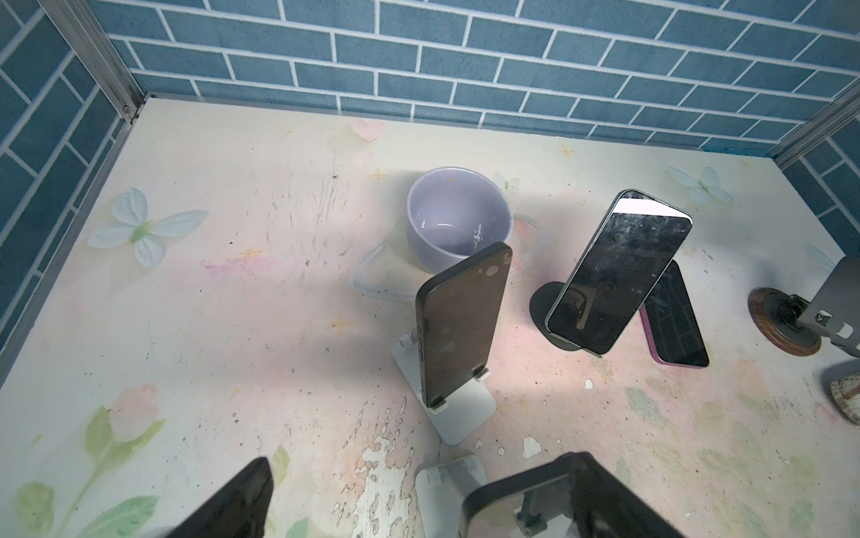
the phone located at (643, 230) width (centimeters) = 7.3
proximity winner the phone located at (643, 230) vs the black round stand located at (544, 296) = phone
